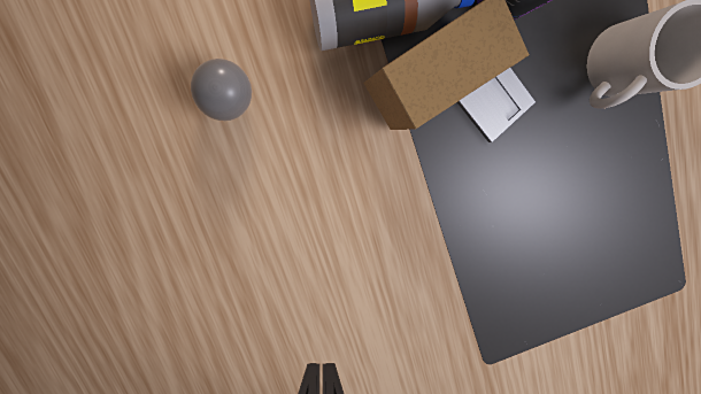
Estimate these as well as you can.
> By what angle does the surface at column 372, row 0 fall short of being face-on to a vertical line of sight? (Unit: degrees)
4
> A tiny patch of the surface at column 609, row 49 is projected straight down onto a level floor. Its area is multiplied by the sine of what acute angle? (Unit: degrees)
0
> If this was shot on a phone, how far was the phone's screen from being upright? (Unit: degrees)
78
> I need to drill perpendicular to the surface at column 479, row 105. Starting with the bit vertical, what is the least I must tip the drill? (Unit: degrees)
0
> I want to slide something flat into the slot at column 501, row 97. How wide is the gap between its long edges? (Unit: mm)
18
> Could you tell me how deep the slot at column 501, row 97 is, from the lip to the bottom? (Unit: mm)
4
